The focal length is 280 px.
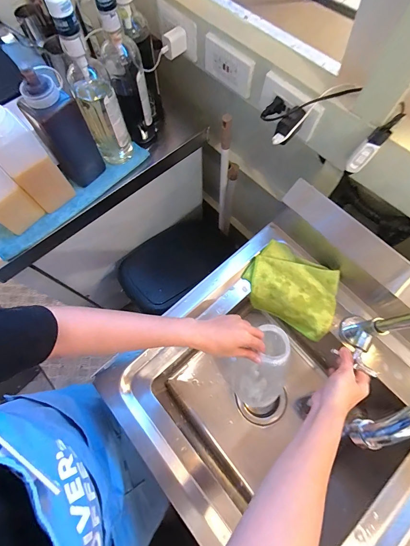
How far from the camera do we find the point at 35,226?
58.1cm

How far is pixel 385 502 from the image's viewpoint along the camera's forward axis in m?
0.446

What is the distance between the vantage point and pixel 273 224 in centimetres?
58.4

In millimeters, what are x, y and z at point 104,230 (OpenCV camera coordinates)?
(-259, -111, 702)

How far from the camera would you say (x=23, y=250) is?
0.573 m

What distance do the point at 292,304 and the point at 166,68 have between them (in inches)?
22.19

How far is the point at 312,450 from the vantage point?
35.0cm

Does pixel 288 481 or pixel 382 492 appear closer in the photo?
pixel 288 481

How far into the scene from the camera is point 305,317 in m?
0.531

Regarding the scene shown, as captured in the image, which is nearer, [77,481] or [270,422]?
[77,481]

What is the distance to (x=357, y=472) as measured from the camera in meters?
0.522

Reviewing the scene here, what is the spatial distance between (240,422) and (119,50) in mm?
798

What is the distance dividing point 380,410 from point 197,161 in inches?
29.51

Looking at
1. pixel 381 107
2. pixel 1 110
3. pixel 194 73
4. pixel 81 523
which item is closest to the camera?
pixel 81 523

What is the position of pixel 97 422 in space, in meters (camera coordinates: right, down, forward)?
(-0.197, 0.270, 0.519)

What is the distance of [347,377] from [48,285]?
72.2 centimetres

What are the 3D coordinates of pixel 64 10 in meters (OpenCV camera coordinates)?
(-0.197, -0.368, 0.365)

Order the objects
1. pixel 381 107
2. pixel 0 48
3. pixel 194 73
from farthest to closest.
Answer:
pixel 0 48 → pixel 194 73 → pixel 381 107

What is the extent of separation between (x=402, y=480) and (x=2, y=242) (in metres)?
0.827

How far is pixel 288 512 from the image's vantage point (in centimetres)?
29.6

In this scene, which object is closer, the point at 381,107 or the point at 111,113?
the point at 381,107

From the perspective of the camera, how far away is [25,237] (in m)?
0.578

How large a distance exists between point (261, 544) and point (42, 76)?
688 millimetres
